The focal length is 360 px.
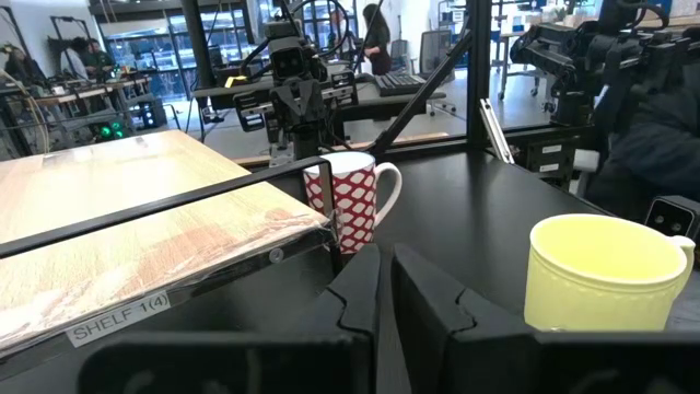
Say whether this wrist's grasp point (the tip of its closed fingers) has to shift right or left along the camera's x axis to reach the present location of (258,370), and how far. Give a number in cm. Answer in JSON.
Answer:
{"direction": "left", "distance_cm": 2.0}

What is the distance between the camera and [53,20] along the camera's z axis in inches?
137.80

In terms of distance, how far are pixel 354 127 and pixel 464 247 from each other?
71.6 centimetres

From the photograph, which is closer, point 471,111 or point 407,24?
point 471,111

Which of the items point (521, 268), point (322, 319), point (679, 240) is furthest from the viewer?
point (521, 268)

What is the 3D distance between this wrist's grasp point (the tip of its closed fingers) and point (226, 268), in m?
0.082

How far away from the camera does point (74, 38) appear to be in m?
3.655

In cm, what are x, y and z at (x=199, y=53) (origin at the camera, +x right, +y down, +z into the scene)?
(-46.2, -44.4, 106.1)

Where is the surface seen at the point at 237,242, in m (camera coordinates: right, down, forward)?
(-0.055, 0.020, 0.171)

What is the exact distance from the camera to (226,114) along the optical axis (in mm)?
1120

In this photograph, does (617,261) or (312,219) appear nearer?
(312,219)

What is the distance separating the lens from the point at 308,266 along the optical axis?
0.404 metres

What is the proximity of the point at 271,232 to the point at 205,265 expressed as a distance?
0.035m

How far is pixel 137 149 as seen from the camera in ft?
1.228

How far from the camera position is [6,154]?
10.340 ft

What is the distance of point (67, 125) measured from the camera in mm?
3494

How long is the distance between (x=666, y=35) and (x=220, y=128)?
1.128 metres

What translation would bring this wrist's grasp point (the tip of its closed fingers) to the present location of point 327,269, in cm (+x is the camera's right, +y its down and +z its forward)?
(-3.8, 5.8, 28.4)

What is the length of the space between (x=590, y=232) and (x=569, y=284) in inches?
2.89

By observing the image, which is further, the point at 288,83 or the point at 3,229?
the point at 288,83

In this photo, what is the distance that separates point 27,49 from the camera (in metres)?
3.325

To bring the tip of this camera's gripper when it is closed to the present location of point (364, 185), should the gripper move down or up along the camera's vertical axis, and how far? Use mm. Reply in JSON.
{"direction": "up", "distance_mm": 35}

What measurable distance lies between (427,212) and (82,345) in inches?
16.54

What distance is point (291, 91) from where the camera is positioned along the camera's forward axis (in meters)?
0.509

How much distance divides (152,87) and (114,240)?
15.518 ft

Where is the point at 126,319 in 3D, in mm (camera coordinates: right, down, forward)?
(-89, 47, 138)

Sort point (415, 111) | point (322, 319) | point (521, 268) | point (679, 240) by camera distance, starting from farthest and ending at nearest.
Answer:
point (415, 111), point (521, 268), point (679, 240), point (322, 319)
